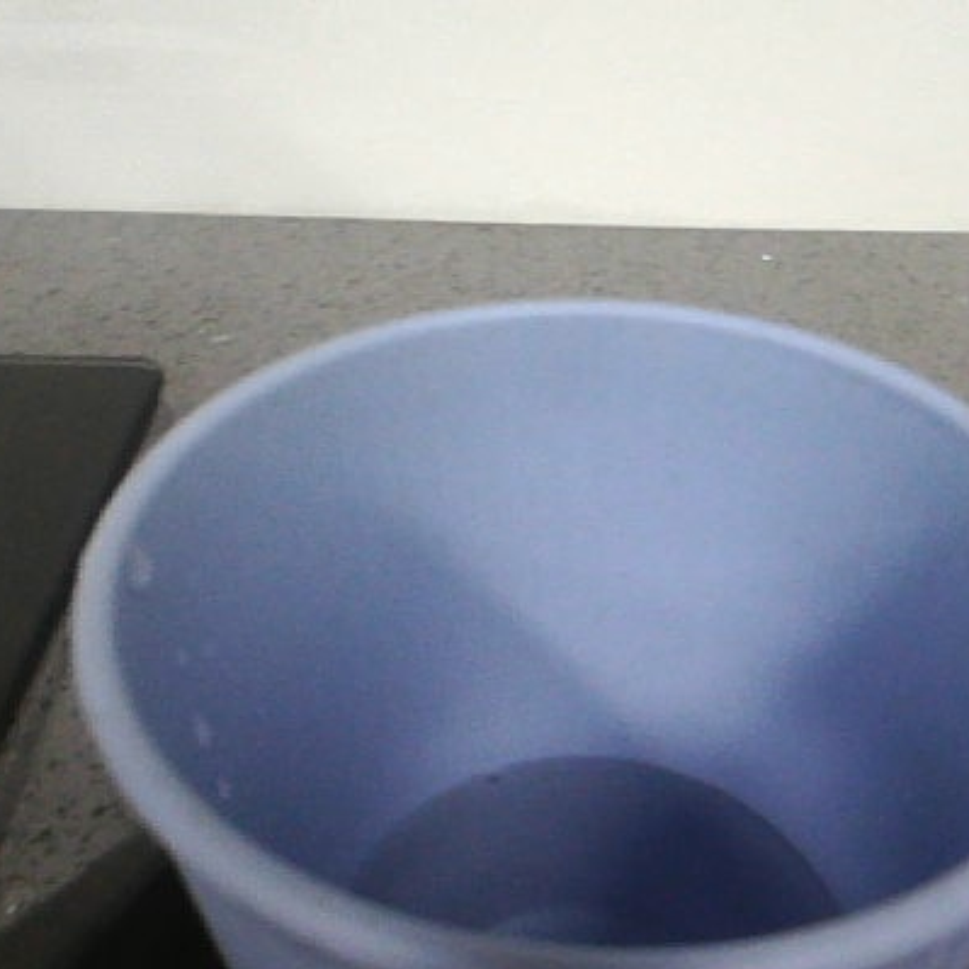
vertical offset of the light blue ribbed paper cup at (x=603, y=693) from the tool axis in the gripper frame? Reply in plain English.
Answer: 0.2 cm up in the tool frame.
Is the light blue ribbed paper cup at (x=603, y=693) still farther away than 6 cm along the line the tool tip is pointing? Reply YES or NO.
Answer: NO.
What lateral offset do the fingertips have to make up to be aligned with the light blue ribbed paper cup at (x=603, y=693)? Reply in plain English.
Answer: That's 0.4 cm left.
